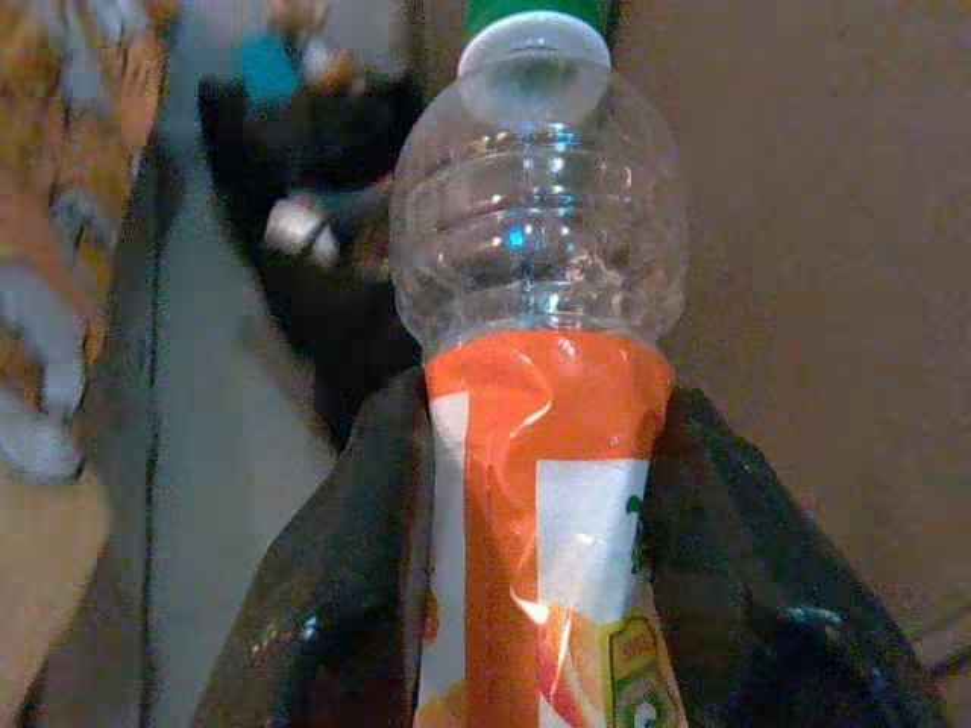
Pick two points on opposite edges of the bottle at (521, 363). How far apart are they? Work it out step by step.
Physical span ≈ 3.6 cm
Opposite edges: (425, 363), (666, 363)
Apparent span = 666 − 425 = 241 px
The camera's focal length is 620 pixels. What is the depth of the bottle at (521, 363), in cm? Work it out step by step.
Distance = focal length × physical span ÷ apparent span = 620 × 3.6 ÷ 241 = 9.3 cm
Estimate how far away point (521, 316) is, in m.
0.088
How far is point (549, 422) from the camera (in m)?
0.082
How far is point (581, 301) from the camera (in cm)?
8.9
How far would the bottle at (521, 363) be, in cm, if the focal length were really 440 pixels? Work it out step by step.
Distance = focal length × physical span ÷ apparent span = 440 × 3.6 ÷ 241 = 6.6 cm
